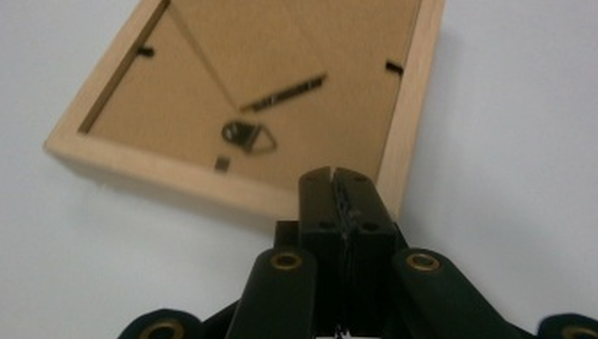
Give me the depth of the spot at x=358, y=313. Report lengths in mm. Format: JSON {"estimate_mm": 73}
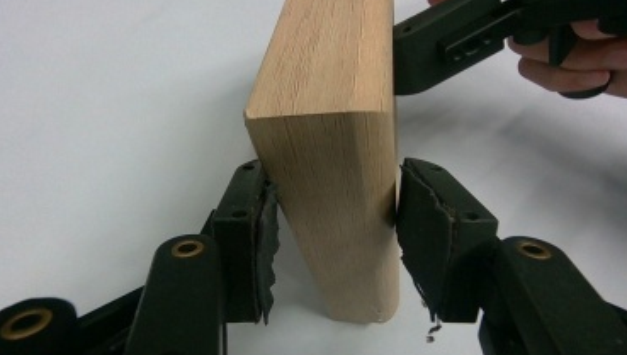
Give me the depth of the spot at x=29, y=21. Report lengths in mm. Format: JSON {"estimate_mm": 243}
